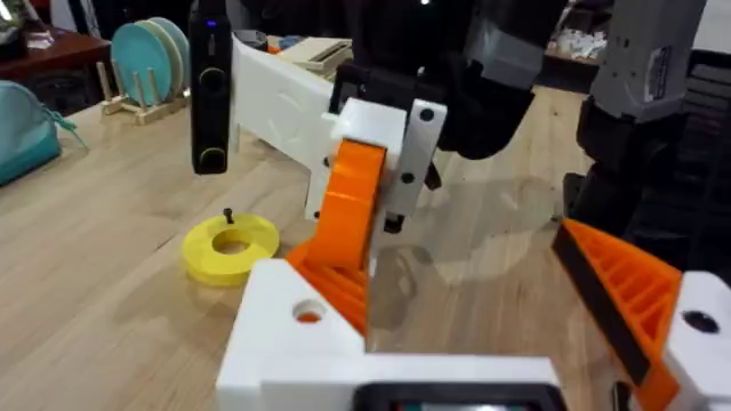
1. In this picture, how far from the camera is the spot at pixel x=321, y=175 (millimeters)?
257 mm
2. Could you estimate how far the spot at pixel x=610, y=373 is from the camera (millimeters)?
330 mm
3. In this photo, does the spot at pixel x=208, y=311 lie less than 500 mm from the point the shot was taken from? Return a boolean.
true
